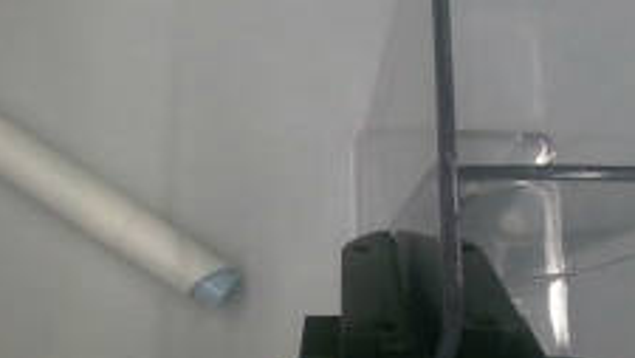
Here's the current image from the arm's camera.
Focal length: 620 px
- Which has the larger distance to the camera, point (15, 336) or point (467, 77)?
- Point (467, 77)
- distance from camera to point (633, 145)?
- 19 cm
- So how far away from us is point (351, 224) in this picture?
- 17 cm
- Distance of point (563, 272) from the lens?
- 18 cm
